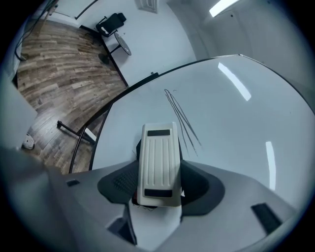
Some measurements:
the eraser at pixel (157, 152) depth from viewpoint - 94 mm
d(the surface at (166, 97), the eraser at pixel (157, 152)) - 174 mm
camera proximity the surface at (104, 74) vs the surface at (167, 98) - the surface at (167, 98)
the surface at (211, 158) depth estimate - 92 mm
